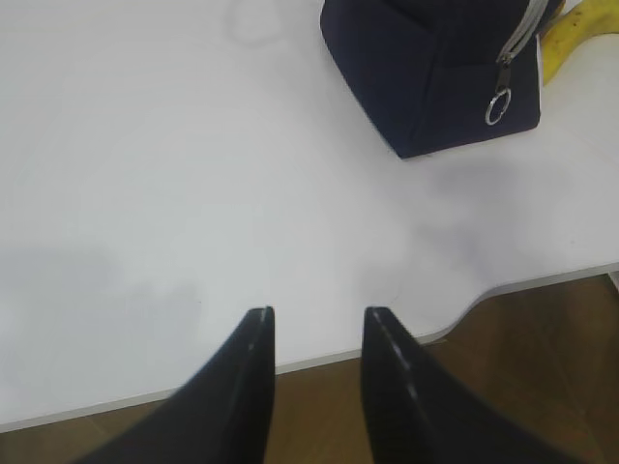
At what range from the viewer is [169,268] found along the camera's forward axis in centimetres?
40.0

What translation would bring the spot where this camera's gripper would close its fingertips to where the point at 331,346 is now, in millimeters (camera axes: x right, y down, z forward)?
(13, 61, 234)

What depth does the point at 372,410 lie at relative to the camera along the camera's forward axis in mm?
104

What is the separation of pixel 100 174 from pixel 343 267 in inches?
10.06

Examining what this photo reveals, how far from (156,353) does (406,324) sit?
0.19 meters

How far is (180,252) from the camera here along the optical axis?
1.337 feet

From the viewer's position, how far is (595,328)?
3.870 ft

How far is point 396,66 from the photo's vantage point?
1.322ft

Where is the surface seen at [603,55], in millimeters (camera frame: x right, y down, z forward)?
(320, -175, 523)

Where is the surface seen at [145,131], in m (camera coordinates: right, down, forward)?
(-0.169, -0.087, 0.493)

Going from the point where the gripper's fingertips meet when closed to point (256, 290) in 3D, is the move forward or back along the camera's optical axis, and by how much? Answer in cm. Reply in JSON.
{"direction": "forward", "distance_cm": 26.3}

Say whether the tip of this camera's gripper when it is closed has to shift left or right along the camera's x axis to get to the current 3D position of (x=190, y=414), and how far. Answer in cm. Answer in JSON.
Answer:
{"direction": "left", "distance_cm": 2.1}

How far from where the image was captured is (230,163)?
1.515ft

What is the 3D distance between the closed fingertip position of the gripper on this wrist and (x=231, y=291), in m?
0.27

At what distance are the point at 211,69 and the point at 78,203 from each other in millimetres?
212

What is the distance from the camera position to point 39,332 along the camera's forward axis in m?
0.37

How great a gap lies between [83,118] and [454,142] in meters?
0.38

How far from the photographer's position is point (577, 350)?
45.31 inches

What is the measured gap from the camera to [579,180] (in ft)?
1.40

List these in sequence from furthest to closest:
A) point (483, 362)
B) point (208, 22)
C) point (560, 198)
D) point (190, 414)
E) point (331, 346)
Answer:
1. point (483, 362)
2. point (208, 22)
3. point (560, 198)
4. point (331, 346)
5. point (190, 414)

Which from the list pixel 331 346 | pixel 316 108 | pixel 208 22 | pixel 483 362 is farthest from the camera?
pixel 483 362

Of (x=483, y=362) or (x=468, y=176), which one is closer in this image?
(x=468, y=176)

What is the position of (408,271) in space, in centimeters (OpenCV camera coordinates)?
(8.0, 4.5, 38.5)

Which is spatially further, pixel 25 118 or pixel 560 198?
pixel 25 118

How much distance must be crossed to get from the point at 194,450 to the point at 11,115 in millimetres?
568

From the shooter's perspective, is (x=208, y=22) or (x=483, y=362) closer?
(x=208, y=22)

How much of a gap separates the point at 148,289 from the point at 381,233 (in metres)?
0.20
